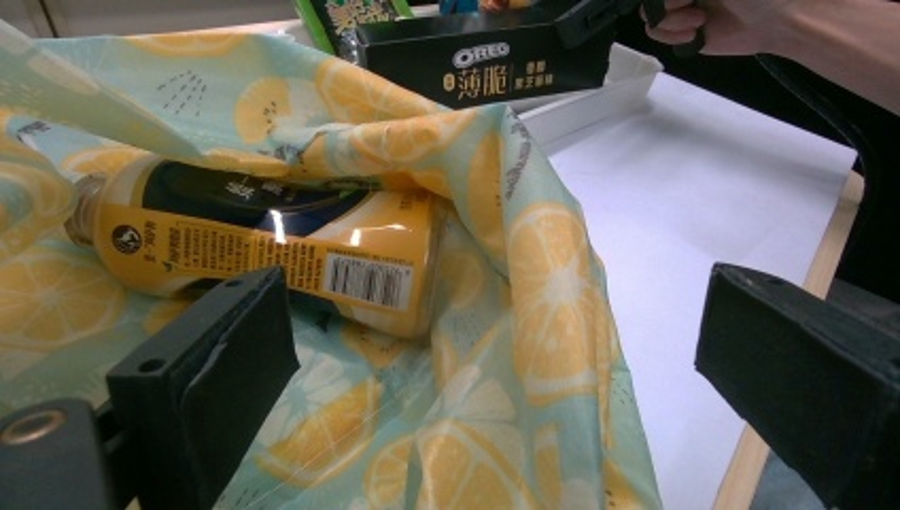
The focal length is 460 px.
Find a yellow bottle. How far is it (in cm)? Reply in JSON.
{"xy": [185, 226], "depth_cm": 17.4}
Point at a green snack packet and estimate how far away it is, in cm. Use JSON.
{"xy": [330, 26], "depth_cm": 36.9}
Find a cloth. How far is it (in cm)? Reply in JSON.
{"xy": [397, 402], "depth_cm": 18.6}
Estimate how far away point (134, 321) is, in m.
0.189
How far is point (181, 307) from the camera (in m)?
0.200
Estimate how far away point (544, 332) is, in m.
0.105
